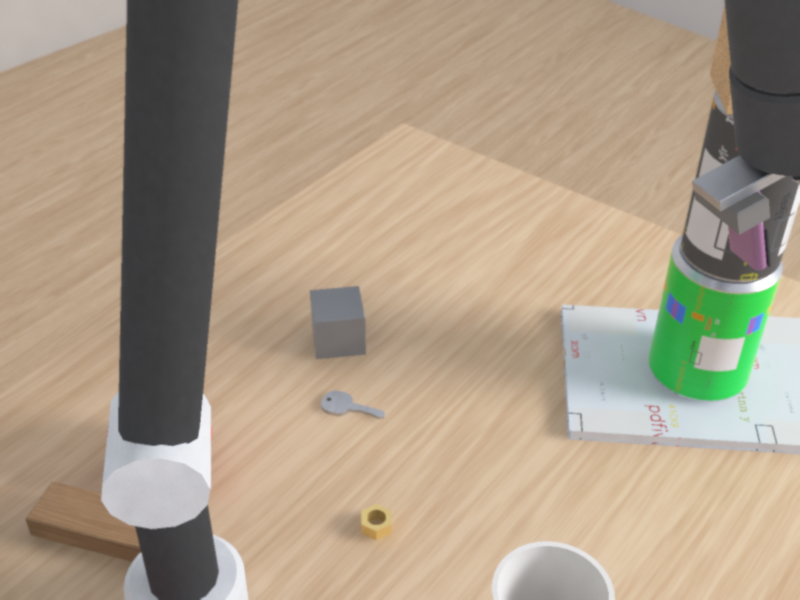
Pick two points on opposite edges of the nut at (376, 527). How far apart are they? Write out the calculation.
True span ≈ 2.4 cm
Endpoints: (376, 504), (376, 540)
Span in pixels = 540 − 504 = 36 px
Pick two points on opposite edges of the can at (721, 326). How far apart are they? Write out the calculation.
True span ≈ 7.2 cm
Endpoints: (659, 309), (761, 338)
Span in pixels = √((761 − 659)² + (338 − 309)²) = 106 px
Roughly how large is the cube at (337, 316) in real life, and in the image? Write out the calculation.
True span ≈ 5.2 cm
Endpoints: (335, 288), (341, 356)
Span in pixels = √((341 − 335)² + (356 − 288)²) = 68 px
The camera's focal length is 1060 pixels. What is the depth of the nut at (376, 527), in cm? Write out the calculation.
Distance = focal length × true span ÷ span in pixels = 1060 × 2.4 ÷ 36 = 70.7 cm
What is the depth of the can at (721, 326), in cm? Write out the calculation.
Distance = focal length × true span ÷ span in pixels = 1060 × 7.2 ÷ 106 = 72.0 cm
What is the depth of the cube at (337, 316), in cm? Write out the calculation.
Distance = focal length × true span ÷ span in pixels = 1060 × 5.2 ÷ 68 = 81.1 cm
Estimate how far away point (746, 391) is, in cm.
78.0
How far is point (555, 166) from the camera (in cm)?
268.6
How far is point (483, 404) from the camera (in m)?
0.781
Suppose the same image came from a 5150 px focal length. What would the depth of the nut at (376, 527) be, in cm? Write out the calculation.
Distance = focal length × true span ÷ span in pixels = 5150 × 2.4 ÷ 36 = 343.3 cm
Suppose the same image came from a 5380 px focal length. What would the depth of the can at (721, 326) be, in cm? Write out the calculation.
Distance = focal length × true span ÷ span in pixels = 5380 × 7.2 ÷ 106 = 365.4 cm
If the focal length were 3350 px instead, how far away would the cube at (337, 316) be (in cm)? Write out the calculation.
Distance = focal length × true span ÷ span in pixels = 3350 × 5.2 ÷ 68 = 256.2 cm
